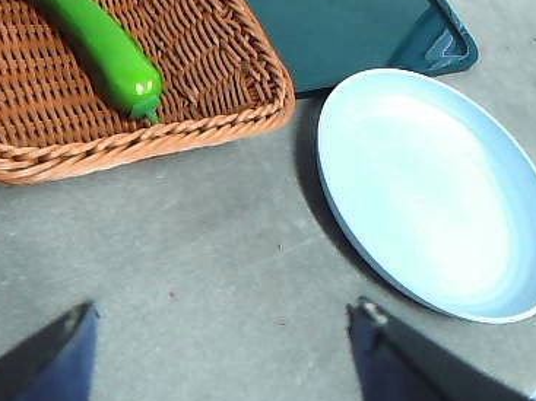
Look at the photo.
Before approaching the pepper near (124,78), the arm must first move 0.055 m to the left and 0.002 m up.
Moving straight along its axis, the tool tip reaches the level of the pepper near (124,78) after 0.243 m.
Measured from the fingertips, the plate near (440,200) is 0.372 m away.
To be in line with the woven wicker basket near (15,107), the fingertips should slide 0.113 m to the left.
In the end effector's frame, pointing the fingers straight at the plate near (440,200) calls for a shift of 0.152 m to the right and 0.102 m down.
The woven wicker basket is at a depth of 0.356 m.
